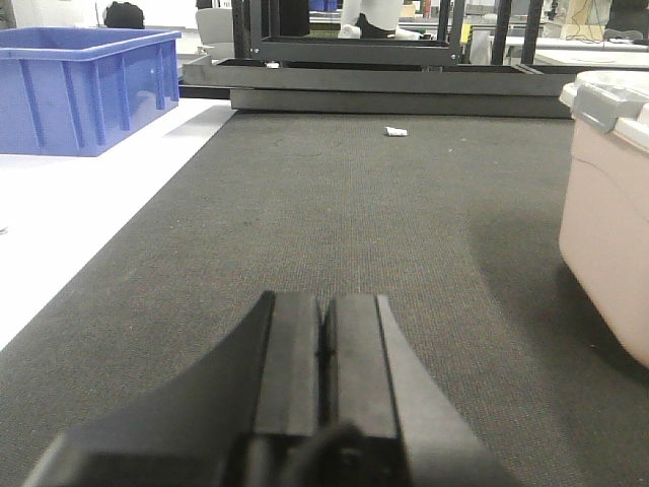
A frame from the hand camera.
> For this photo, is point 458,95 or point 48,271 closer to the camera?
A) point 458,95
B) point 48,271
B
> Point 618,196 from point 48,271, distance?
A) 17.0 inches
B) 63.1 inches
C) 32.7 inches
A
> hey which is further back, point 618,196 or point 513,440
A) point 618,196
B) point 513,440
A
